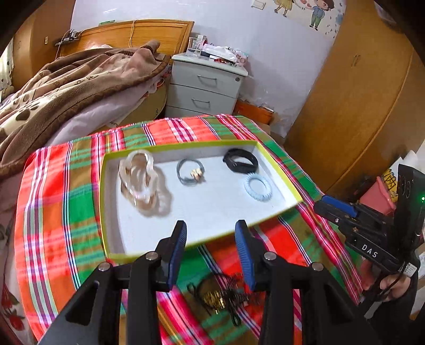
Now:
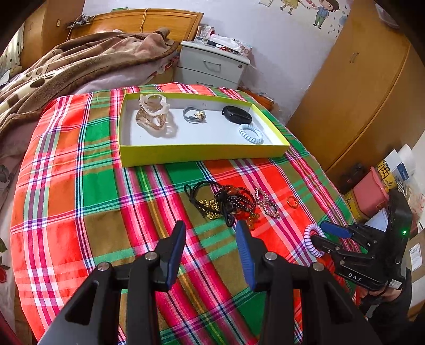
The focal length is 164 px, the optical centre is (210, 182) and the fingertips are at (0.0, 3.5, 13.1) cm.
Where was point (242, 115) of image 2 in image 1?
[246, 162]
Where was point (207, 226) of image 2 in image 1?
[213, 318]
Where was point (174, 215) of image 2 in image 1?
[180, 314]
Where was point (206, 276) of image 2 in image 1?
out of view
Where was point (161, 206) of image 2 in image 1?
[166, 308]
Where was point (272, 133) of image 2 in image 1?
[281, 181]
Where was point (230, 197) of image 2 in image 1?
[237, 294]
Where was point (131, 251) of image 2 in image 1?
out of view
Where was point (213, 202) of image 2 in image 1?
[219, 296]
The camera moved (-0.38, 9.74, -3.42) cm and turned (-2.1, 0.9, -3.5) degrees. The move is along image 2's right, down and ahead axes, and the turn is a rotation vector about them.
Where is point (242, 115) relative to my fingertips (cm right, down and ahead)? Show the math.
In image 1: (246, 162)
Lens distortion: too large to triangulate
Estimated depth ~ 31.9 cm
Right of the camera ~ 6.8 cm
Down from the camera ~ -14.3 cm
From the fingertips = (right, down, depth) - fingertips = (6.8, -14.3, 31.9) - (0.0, 3.5, 13.1) = (6.8, -17.8, 18.8) cm
If I closed now, would that point be between the fingertips? no
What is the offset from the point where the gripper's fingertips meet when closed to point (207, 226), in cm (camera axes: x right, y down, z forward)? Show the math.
In image 1: (213, 318)
Lens distortion: too large to triangulate
Estimated depth ~ 17.1 cm
Right of the camera = (x - centre x) * depth / focal length = (207 - 210) * 17.1 / 164 = -0.3 cm
Down from the camera = (y - centre y) * depth / focal length = (226 - 182) * 17.1 / 164 = 4.6 cm
From the fingertips = (right, down, depth) - fingertips = (-0.3, 4.6, 17.1) - (0.0, 3.5, 13.1) = (-0.3, 1.1, 4.0) cm
If I closed now, would that point be between the fingertips? no
